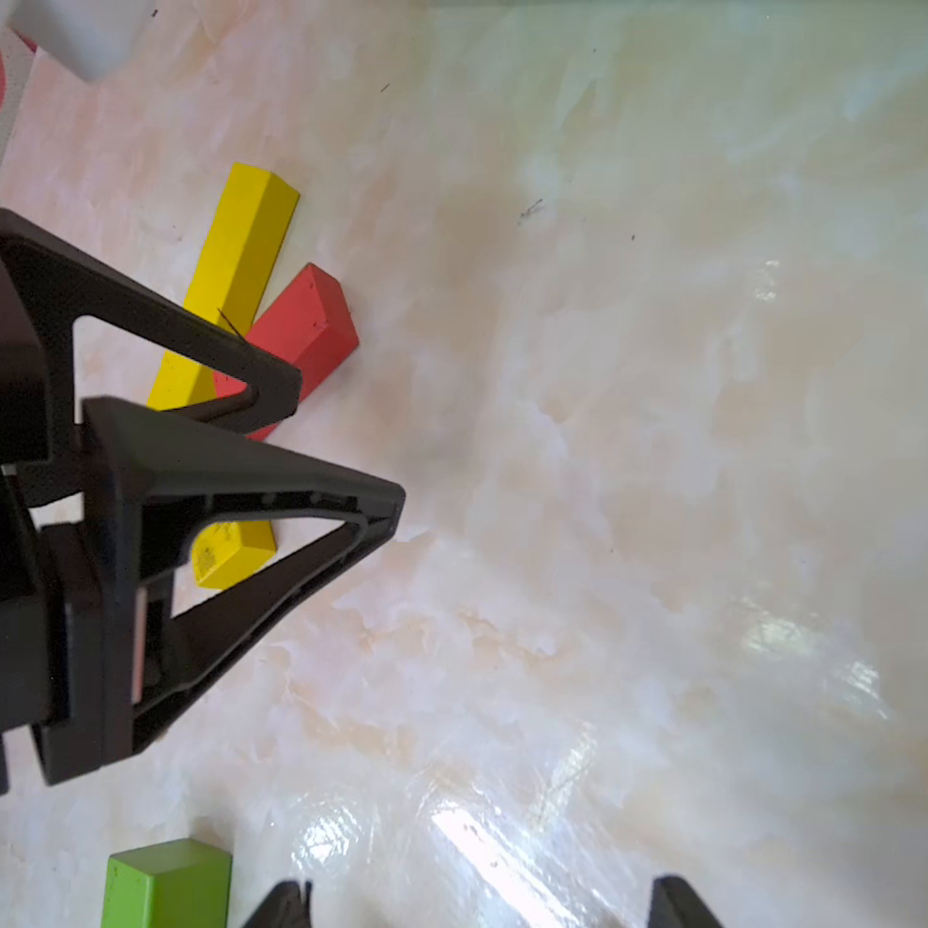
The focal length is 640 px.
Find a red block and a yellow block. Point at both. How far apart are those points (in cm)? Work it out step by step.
Red block: pixel (305, 331), depth ≈ 22.1 cm
Yellow block: pixel (260, 200), depth ≈ 25.0 cm
Offset in the image plane ≈ 6.3 cm
Depth offset = 25.0 - 22.1 = 2.9 cm
Distance = √(offset in the image plane² + depth offset²) = √(6.3² + 2.9²) = 6.9 cm
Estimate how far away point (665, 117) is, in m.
0.170
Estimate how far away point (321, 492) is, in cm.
12.8
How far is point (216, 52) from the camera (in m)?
0.314
